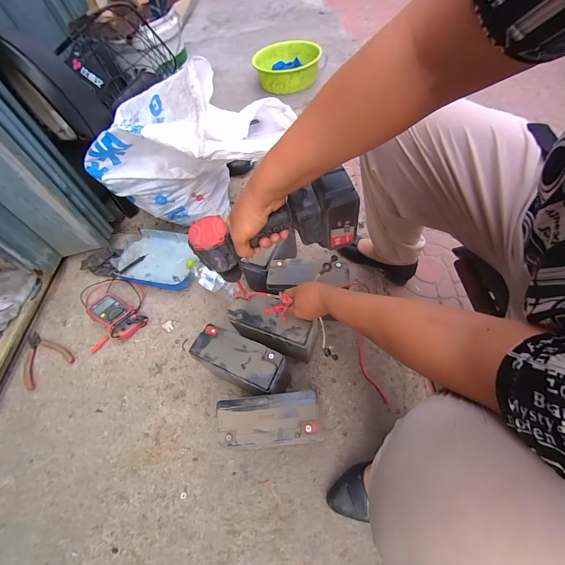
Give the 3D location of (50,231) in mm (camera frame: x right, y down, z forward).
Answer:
(-649, -144, 770)

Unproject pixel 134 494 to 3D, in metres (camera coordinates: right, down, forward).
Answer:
(-0.301, 0.431, 0.559)

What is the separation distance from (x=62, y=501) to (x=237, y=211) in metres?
0.68

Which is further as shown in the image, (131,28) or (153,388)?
(131,28)

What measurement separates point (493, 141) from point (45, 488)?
3.278 feet

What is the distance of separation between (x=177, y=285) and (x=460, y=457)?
0.71m

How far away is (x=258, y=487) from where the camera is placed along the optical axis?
54.8 cm

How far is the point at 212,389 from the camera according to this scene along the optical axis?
65.9cm

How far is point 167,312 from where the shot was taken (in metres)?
0.77

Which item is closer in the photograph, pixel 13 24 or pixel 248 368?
pixel 248 368

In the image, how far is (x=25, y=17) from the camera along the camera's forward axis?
77.8 cm

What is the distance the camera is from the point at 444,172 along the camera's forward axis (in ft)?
1.34

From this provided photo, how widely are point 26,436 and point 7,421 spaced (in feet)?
0.21

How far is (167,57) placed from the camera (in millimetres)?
969

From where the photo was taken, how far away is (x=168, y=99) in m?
0.60

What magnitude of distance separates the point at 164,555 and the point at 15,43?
1.08 metres

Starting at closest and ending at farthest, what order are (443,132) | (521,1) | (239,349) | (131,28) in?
(521,1) → (443,132) → (239,349) → (131,28)

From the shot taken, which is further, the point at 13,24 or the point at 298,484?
the point at 13,24

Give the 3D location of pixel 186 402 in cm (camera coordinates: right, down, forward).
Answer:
(-22.5, 28.3, 64.7)

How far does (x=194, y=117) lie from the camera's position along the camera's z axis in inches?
21.80

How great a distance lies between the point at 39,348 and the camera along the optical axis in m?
0.71

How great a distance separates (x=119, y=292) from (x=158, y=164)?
378 millimetres

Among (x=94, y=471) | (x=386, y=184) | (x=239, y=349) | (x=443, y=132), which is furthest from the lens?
(x=94, y=471)
